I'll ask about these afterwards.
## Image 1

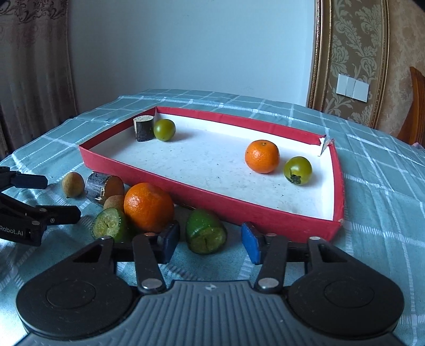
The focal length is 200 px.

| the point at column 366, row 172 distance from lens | 25.0 centimeters |
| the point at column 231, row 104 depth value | 48.1 centimeters |
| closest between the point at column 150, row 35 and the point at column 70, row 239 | the point at column 70, row 239 |
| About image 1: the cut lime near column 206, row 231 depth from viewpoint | 13.9 centimeters |
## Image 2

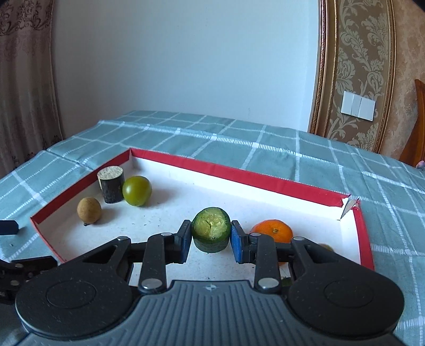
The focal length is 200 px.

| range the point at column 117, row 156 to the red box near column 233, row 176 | 16.3 centimeters |
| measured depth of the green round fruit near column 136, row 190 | 20.5 centimeters |
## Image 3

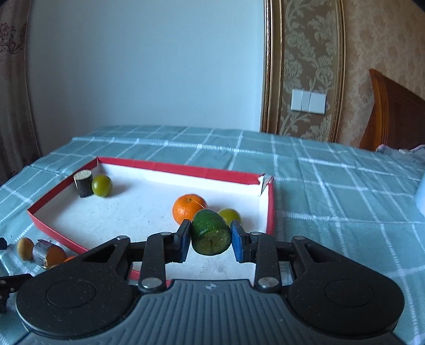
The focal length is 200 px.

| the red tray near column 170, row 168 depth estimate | 31.1 centimeters |
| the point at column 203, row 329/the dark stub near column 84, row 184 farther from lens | the dark stub near column 84, row 184 |
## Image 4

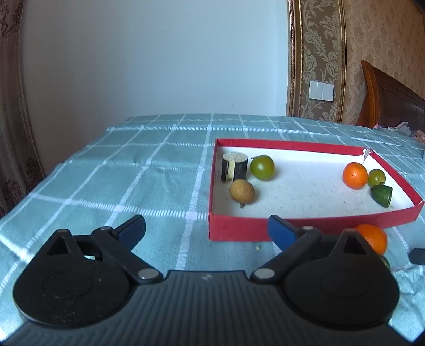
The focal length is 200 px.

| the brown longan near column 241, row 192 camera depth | 21.3 centimeters |
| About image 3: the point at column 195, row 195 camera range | 23.4 centimeters |
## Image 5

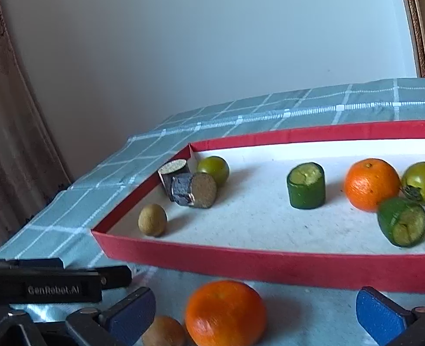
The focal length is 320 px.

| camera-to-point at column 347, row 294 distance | 16.7 centimeters |
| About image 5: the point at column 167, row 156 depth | 51.7 centimeters |
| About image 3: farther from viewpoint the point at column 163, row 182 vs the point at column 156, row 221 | the point at column 163, row 182 |
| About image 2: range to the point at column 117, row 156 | 25.9 centimeters |
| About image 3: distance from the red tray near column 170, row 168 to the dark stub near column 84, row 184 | 14.5 centimeters |
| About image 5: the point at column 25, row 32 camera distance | 96.4 centimeters |
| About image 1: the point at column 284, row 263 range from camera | 6.8 centimeters |
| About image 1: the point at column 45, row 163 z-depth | 25.2 centimeters |
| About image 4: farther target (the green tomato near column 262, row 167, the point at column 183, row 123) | the point at column 183, row 123 |
